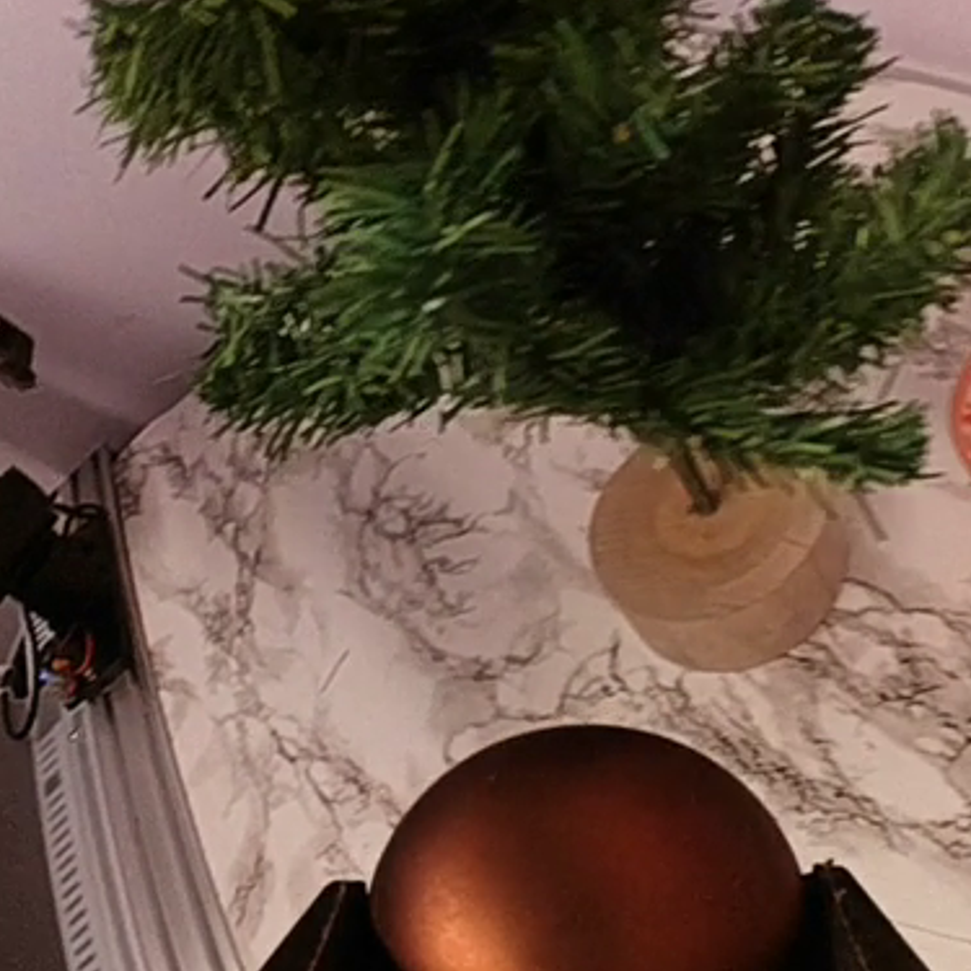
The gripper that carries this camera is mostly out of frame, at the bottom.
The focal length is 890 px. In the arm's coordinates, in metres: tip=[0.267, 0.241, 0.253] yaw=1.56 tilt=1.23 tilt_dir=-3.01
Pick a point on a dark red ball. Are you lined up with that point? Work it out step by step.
Dark red ball: pixel (589, 894)
Going straight down, the gripper lands at: (585, 924)
Gap right in the picture: about 0.009 m
Gap up in the picture: about -0.003 m
Picture right, in the arm's axes = (cos(yaw), sin(yaw)) = (cos(1.56), sin(1.56)) = (0.011, 1.000)
Picture up, in the arm's axes = (-sin(yaw), cos(yaw)) = (-1.000, 0.011)
Move = gap right * picture right + gap up * picture up = 0.009 * (0.011, 1.000) + (-0.003) * (-1.000, 0.011) = (0.003, 0.009) m
Goal = tip + move = (0.267, 0.241) + (0.003, 0.009) = (0.270, 0.250) m
Length of the move = sqrt(0.003^2 + 0.009^2) = 0.009 m
Lined up (within 0.02 m)? 0.009 < 0.02, so yes
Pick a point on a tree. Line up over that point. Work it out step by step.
Tree: pixel (457, 89)
Going straight down, the gripper lands at: (585, 924)
Gap right in the picture: about -0.014 m
Gap up in the picture: about 0.156 m
Picture right, in the arm's axes = (cos(yaw), sin(yaw)) = (cos(1.56), sin(1.56)) = (0.011, 1.000)
Picture up, in the arm's axes = (-sin(yaw), cos(yaw)) = (-1.000, 0.011)
Move = gap right * picture right + gap up * picture up = -0.014 * (0.011, 1.000) + 0.156 * (-1.000, 0.011) = (-0.156, -0.012) m
Goal = tip + move = (0.267, 0.241) + (-0.156, -0.012) = (0.111, 0.229) m
Length of the move = sqrt((-0.156)^2 + (-0.012)^2) = 0.156 m
Already lined up (within 0.02 m)? 0.156 >= 0.02, so no
